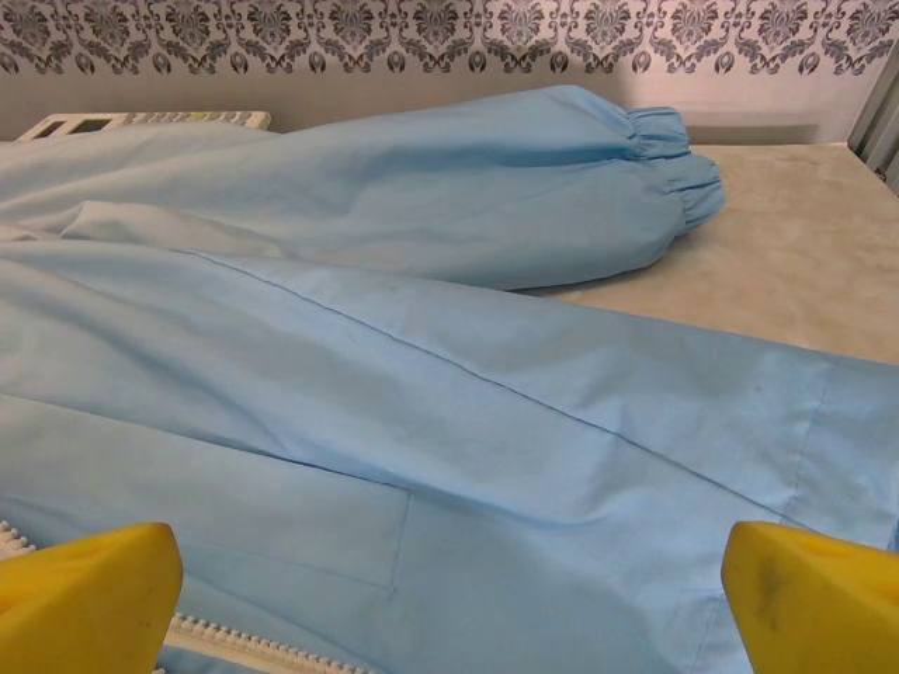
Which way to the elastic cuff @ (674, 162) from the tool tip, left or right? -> right
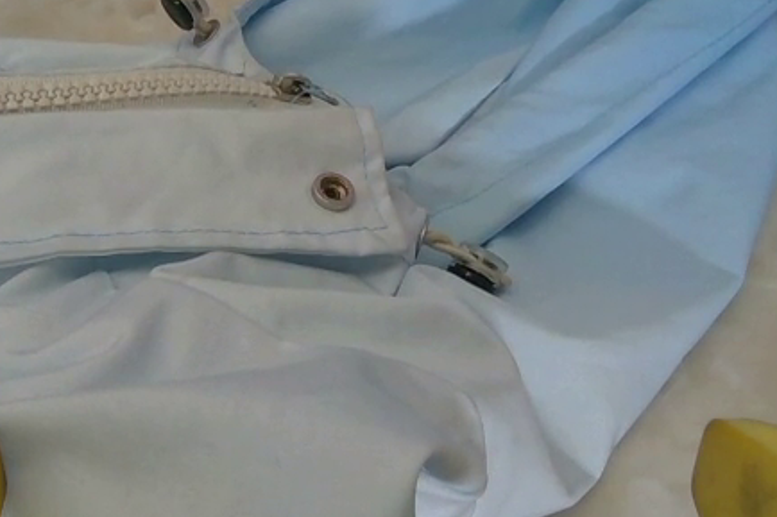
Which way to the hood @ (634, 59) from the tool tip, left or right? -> right
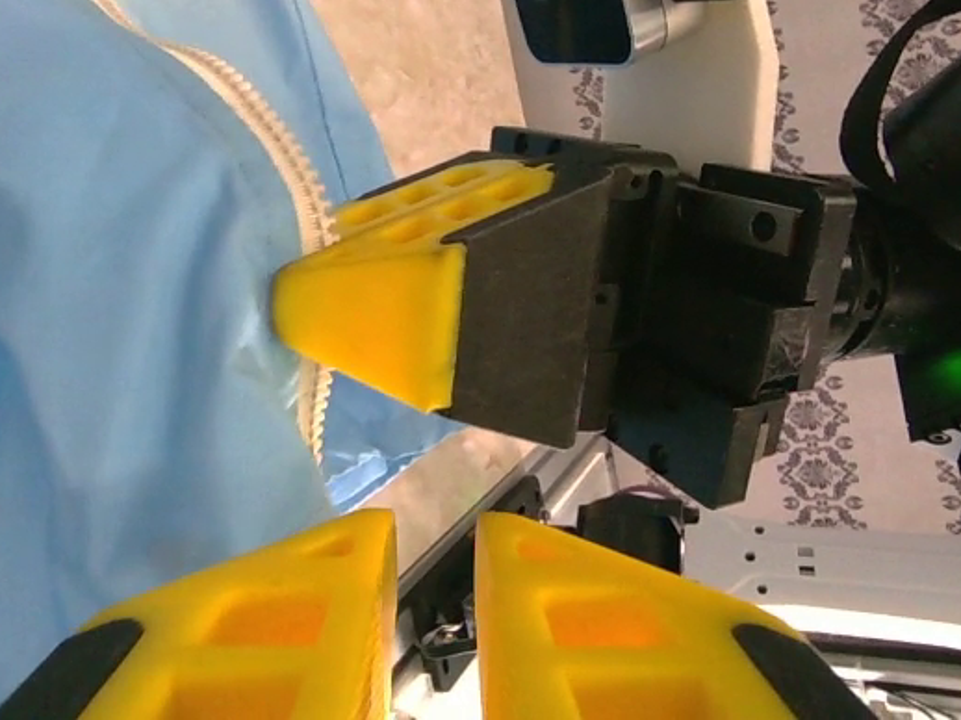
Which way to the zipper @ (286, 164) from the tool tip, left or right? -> left
